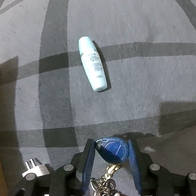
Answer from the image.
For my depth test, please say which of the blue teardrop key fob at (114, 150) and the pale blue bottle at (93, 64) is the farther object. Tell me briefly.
The pale blue bottle.
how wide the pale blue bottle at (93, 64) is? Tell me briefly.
My estimate is 2.6 cm.
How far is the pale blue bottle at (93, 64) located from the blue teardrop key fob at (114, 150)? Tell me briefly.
Looks like 11.1 cm.
